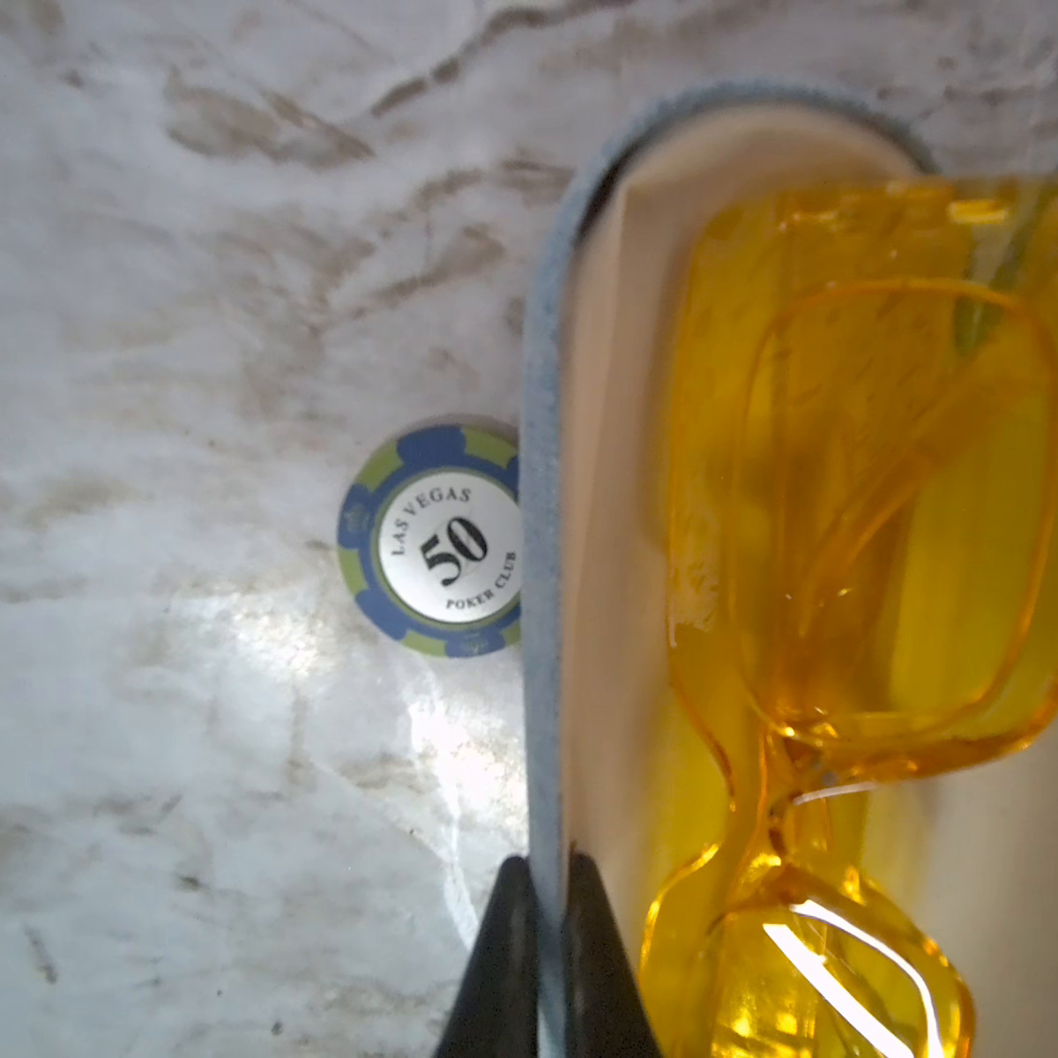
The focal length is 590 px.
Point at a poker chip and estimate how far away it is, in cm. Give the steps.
Pixel: (431, 519)
Edge pixels: (429, 426), (429, 653)
Size in pixels = 653 − 426 = 227 px
Real size ≈ 4.0 cm
Distance = focal length × real size / size in pixels = 590 × 4.0 / 227 = 10.4 cm
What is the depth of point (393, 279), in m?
0.094
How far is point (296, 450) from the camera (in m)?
0.101
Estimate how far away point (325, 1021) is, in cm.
14.8
